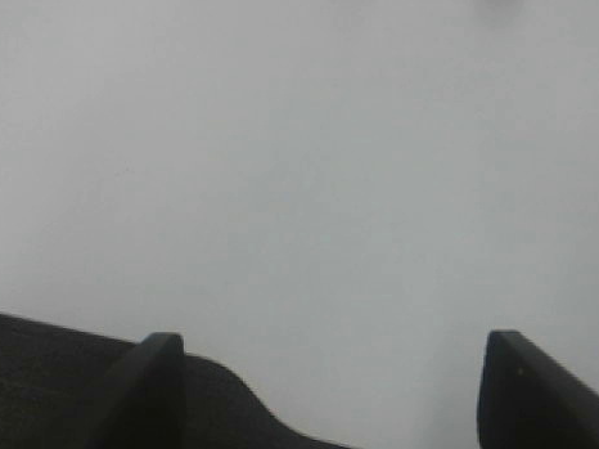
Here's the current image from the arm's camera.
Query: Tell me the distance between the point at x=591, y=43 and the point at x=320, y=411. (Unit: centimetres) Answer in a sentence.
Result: Going straight from the point at x=591, y=43 to the point at x=320, y=411 covers 24.6 centimeters.
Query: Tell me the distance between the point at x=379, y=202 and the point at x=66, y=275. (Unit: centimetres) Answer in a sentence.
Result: Going straight from the point at x=379, y=202 to the point at x=66, y=275 covers 16.9 centimeters.
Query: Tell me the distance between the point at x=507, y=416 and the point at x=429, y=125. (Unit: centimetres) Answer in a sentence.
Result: Going straight from the point at x=507, y=416 to the point at x=429, y=125 covers 25.9 centimeters.
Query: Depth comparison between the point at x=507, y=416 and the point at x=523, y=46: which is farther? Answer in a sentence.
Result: Checking the point at x=507, y=416 against the point at x=523, y=46, the farther from the camera turns out to be the point at x=523, y=46.
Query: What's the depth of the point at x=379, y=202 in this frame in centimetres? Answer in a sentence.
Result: The distance between the lens and the point at x=379, y=202 is 33.6 centimeters.
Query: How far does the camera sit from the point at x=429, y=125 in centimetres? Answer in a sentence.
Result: The point at x=429, y=125 sits 34.6 centimeters from the camera.
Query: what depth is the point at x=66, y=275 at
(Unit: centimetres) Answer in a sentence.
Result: The photo places the point at x=66, y=275 at a depth of 34.6 centimeters.
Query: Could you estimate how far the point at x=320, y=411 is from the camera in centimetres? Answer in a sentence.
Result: The z-distance from the camera to the point at x=320, y=411 is 30.6 centimeters.
